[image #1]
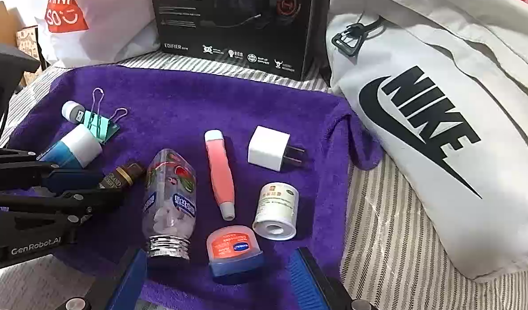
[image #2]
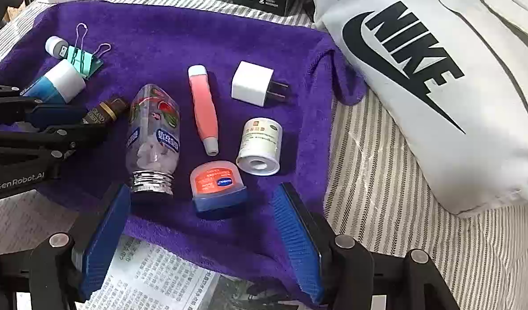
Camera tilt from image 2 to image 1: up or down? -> up
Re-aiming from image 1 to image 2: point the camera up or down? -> down
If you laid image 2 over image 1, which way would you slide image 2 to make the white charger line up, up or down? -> down
